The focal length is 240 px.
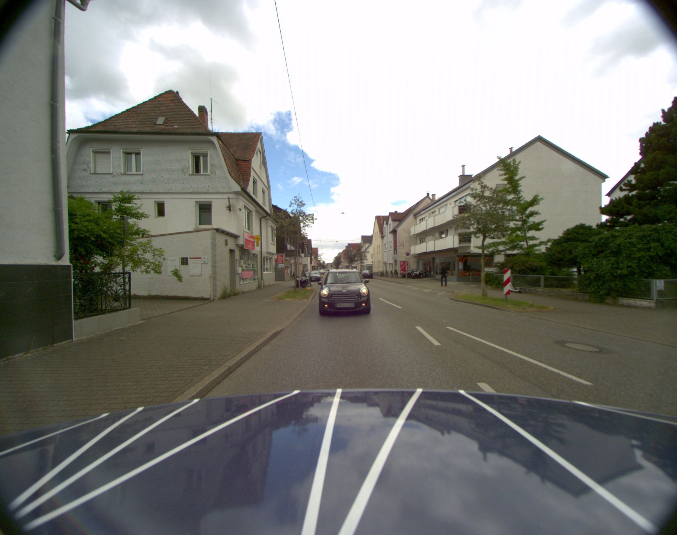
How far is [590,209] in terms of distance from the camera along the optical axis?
21.2 m

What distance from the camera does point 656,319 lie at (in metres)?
6.88

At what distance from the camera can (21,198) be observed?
408cm

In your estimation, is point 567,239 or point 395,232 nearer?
point 567,239

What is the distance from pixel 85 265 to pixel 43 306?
2.11 m

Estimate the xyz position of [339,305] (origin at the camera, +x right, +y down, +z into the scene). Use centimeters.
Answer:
(-3, 118, 800)

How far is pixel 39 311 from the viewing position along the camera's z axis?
4308 millimetres

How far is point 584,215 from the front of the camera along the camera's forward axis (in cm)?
2118

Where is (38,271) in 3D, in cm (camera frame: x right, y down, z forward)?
(-545, 3, 430)

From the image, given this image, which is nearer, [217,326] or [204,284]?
[217,326]

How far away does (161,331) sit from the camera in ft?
20.9

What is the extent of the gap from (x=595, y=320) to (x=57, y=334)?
43.7ft

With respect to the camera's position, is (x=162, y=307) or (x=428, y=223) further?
(x=428, y=223)

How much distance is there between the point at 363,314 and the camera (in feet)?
28.2

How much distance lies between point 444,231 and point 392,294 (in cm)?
1744

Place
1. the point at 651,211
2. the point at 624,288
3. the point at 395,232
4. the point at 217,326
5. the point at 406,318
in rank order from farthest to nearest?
the point at 395,232 → the point at 651,211 → the point at 624,288 → the point at 406,318 → the point at 217,326

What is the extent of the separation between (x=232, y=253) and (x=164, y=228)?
4.09 m

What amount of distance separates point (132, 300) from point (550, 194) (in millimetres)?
31347

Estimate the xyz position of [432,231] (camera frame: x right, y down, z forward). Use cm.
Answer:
(1174, -494, 3016)

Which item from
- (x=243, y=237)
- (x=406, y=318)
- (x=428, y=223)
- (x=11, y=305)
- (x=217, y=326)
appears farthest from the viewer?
(x=428, y=223)

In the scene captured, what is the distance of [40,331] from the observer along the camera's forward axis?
14.1 feet

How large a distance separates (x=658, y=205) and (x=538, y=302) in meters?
5.66

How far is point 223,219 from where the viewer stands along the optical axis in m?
13.7
